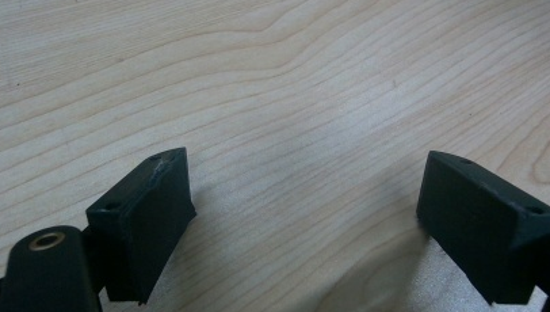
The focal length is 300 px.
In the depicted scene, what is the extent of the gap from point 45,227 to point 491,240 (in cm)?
13.2

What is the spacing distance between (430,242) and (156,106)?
0.377 ft

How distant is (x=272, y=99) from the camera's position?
0.124m

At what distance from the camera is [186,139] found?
0.115 meters

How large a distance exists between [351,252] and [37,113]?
0.135 m

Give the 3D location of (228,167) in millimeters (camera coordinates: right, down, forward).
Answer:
(-17, 4, 110)

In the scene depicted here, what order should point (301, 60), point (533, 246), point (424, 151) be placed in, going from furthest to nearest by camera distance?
1. point (301, 60)
2. point (424, 151)
3. point (533, 246)

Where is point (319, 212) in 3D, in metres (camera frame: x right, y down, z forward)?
(0.015, 0.019, 0.102)

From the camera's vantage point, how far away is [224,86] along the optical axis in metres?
0.127

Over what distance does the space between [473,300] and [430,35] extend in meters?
0.115

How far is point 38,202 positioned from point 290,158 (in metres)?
0.091

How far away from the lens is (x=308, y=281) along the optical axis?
0.300 ft

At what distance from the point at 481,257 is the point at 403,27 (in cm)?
11.6

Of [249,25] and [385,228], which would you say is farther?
[249,25]

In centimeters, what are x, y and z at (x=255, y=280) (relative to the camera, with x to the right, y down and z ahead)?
(-0.6, 3.9, 9.2)

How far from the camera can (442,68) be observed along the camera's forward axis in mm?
131

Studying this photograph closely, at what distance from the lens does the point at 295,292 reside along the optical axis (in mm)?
90

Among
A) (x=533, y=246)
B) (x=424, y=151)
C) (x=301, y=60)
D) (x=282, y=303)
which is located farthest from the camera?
(x=301, y=60)

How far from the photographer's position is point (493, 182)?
6.9cm

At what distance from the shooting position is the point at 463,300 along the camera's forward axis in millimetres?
88

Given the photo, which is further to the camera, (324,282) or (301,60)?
(301,60)

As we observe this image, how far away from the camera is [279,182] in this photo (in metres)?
0.107

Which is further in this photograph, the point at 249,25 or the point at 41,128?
the point at 249,25
